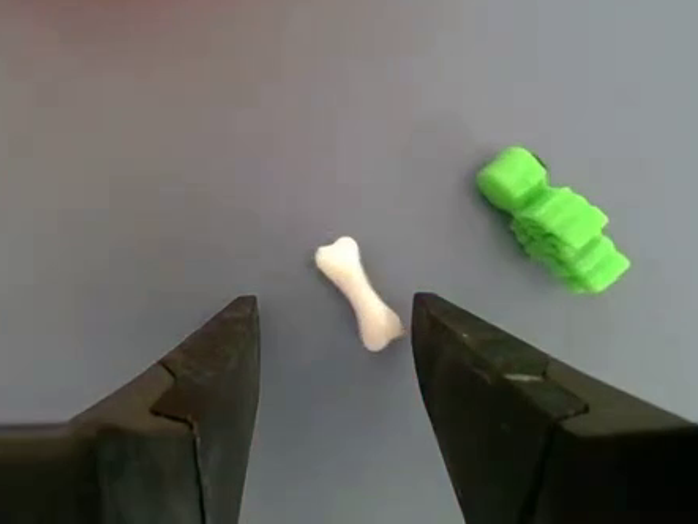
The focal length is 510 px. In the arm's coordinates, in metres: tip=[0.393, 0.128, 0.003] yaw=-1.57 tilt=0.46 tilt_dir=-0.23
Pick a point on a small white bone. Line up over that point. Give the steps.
Small white bone: pixel (357, 294)
Where the gripper would land: (330, 324)
Gap right in the picture ≈ 0.005 m
Gap up in the picture ≈ 0.006 m
Picture right, in the arm's axes = (cos(yaw), sin(yaw)) = (cos(-1.57), sin(-1.57)) = (0.001, -1.000)
Picture up, in the arm's axes = (-sin(yaw), cos(yaw)) = (1.000, 0.001)
Move = gap right × picture right + gap up × picture up = 0.005 × (0.001, -1.000) + 0.006 × (1.000, 0.001) = (0.006, -0.005) m
Goal = tip + move = (0.393, 0.128) + (0.006, -0.005) = (0.399, 0.123) m
Distance to move = √(0.006² + (-0.005)²) = 0.008 m
Already lined up (within 0.02 m)? 0.008 < 0.02, so yes
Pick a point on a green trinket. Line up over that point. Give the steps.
Green trinket: pixel (551, 218)
Where the gripper would land: (330, 324)
Gap right in the picture ≈ 0.042 m
Gap up in the picture ≈ 0.022 m
Picture right, in the arm's axes = (cos(yaw), sin(yaw)) = (cos(-1.57), sin(-1.57)) = (0.001, -1.000)
Picture up, in the arm's axes = (-sin(yaw), cos(yaw)) = (1.000, 0.001)
Move = gap right × picture right + gap up × picture up = 0.042 × (0.001, -1.000) + 0.022 × (1.000, 0.001) = (0.022, -0.042) m
Goal = tip + move = (0.393, 0.128) + (0.022, -0.042) = (0.415, 0.086) m
Distance to move = √(0.022² + (-0.042)²) = 0.047 m
Already lined up (within 0.02 m)? 0.047 ≥ 0.02, so no
